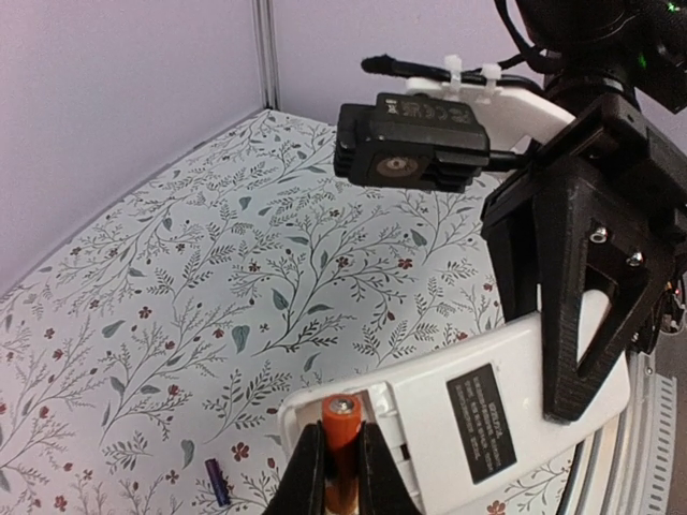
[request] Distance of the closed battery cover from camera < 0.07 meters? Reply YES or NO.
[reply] There isn't a closed battery cover in this view.
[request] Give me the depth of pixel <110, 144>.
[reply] 0.506 meters
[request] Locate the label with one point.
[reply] <488, 424>
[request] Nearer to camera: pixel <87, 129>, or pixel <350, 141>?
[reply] Pixel <350, 141>
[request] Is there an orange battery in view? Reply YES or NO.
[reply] YES
